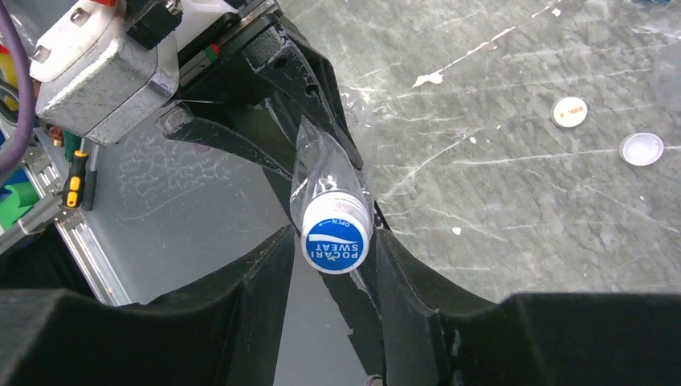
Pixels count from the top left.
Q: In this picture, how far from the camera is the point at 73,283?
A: About 68.5 cm.
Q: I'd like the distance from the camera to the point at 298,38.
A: About 18.2 cm.
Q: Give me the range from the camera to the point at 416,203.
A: About 42.1 cm.
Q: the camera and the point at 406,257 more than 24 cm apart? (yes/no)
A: No.
